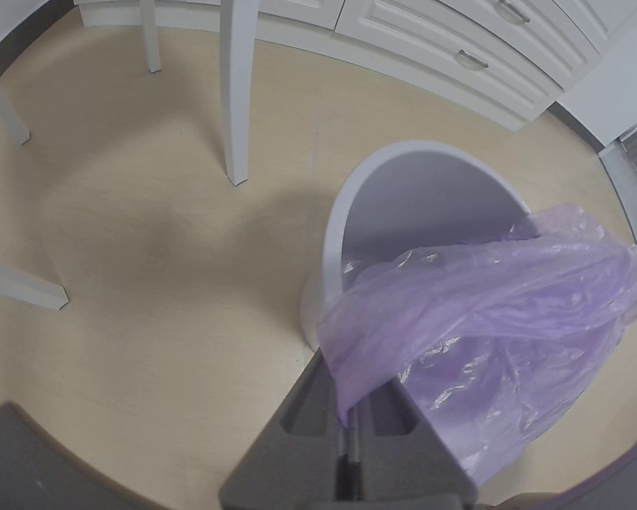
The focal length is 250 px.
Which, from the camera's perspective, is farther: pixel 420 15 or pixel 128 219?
pixel 420 15

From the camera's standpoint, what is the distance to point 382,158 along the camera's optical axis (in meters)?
0.16

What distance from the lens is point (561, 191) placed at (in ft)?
2.27

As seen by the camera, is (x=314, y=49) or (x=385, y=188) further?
(x=314, y=49)

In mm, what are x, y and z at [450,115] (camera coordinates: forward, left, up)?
(609, -401, 418)

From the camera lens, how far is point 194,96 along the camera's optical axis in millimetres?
412

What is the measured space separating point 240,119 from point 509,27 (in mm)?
720

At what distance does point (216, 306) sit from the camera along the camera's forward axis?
326 millimetres

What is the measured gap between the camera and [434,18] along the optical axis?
390 mm

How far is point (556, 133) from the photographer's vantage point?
919mm

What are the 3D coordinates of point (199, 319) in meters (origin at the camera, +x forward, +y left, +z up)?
(0.315, 0.158, -0.088)

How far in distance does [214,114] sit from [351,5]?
0.42m

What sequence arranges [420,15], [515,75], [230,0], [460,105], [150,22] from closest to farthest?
[230,0] → [150,22] → [420,15] → [515,75] → [460,105]

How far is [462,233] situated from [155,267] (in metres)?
0.40

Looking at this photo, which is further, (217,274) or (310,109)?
(310,109)

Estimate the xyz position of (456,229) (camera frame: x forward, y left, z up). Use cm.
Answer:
(25.4, -15.7, 2.5)

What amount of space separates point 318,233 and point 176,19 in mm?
706

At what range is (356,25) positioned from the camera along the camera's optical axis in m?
0.45

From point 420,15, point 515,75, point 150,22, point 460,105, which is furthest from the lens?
point 460,105

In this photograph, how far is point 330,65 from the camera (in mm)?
545

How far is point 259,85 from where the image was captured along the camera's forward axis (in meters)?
0.46

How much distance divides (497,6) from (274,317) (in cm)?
83.1

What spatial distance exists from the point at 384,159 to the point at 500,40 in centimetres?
69.7
